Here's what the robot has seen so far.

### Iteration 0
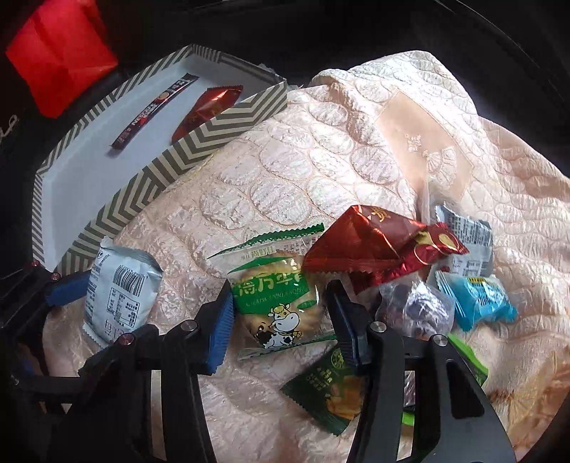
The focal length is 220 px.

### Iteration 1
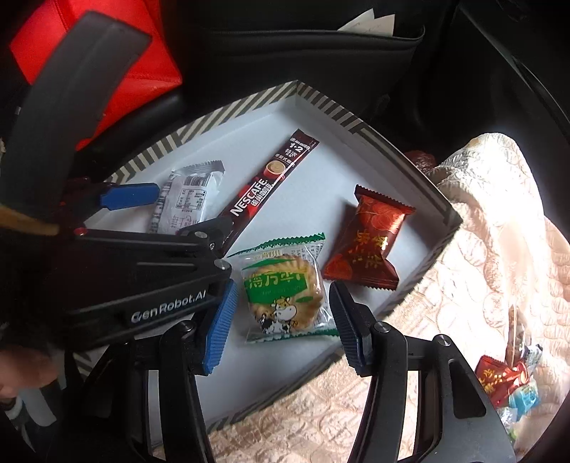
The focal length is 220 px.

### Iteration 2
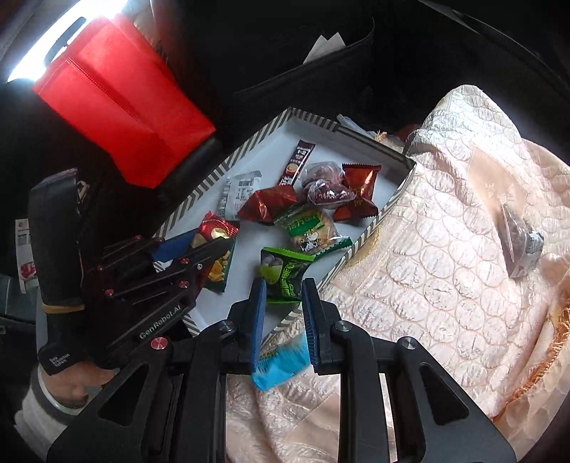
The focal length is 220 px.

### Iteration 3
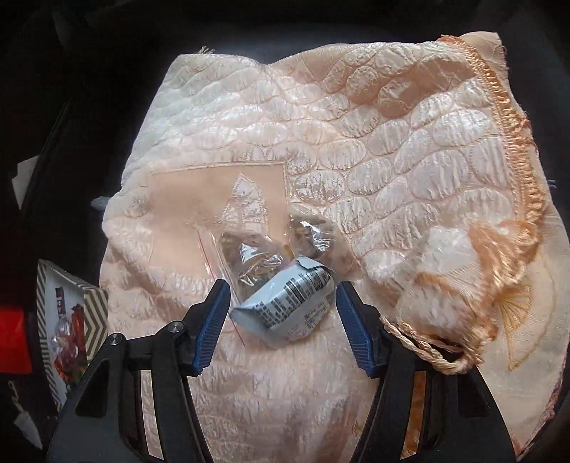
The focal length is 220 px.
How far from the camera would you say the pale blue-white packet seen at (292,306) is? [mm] About 130 mm.
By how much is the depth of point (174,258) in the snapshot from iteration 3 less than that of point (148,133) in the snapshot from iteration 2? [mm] 63 mm.
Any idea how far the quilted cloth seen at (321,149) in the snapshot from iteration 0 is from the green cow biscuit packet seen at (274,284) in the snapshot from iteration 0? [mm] About 122 mm.
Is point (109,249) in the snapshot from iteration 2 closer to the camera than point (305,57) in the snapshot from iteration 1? Yes.
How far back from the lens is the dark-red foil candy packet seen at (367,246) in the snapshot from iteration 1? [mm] About 136 mm.
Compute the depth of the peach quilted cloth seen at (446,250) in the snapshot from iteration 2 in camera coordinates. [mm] About 188 mm.
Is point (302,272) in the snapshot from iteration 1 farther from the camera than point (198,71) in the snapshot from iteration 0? No.
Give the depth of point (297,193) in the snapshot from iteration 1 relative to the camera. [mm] About 180 mm.
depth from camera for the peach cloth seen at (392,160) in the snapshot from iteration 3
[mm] About 146 mm.
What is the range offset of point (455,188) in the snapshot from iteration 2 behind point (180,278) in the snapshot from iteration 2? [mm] About 73 mm.
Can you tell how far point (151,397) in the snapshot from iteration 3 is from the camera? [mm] About 138 mm.
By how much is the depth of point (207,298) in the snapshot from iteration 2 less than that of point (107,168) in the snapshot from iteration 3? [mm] 103 mm.
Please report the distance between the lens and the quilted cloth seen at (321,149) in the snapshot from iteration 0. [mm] About 170 mm.
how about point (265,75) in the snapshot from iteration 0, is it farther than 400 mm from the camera No.
